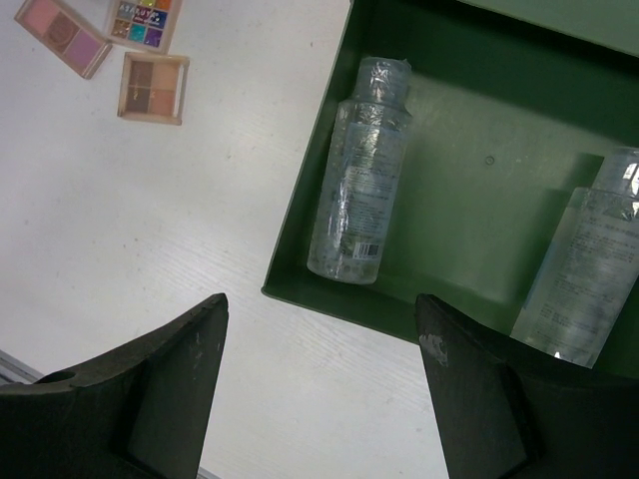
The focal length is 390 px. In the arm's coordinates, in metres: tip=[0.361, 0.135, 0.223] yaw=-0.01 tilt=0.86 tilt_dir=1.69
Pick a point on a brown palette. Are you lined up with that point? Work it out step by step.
Brown palette: pixel (154, 79)
Where the gripper would land if it went straight down: (340, 284)
Error right in the picture ≈ -0.208 m
Error up in the picture ≈ 0.195 m
Picture right, in the arm's axes = (cos(yaw), sin(yaw)) = (cos(-0.01), sin(-0.01)) = (1.000, -0.010)
Picture up, in the arm's axes = (-sin(yaw), cos(yaw)) = (0.010, 1.000)
Move = error right * picture right + error up * picture up = -0.208 * (1.000, -0.010) + 0.195 * (0.010, 1.000) = (-0.206, 0.197) m
Target = tip + move = (0.361, 0.135) + (-0.206, 0.197) = (0.155, 0.332) m
Length of the move = sqrt((-0.206)^2 + 0.197^2) = 0.285 m
Lined up (within 0.02 m)? 0.285 >= 0.02, so no
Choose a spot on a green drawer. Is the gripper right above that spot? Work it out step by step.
Green drawer: pixel (520, 105)
Where the gripper would land if it went straight down: (340, 284)
Error right in the picture ≈ 0.101 m
Error up in the picture ≈ 0.100 m
Picture right, in the arm's axes = (cos(yaw), sin(yaw)) = (cos(-0.01), sin(-0.01)) = (1.000, -0.010)
Picture up, in the arm's axes = (-sin(yaw), cos(yaw)) = (0.010, 1.000)
Move = error right * picture right + error up * picture up = 0.101 * (1.000, -0.010) + 0.100 * (0.010, 1.000) = (0.102, 0.099) m
Target = tip + move = (0.361, 0.135) + (0.102, 0.099) = (0.463, 0.234) m
Length of the move = sqrt(0.102^2 + 0.099^2) = 0.142 m
Lined up (within 0.02 m)? 0.142 >= 0.02, so no
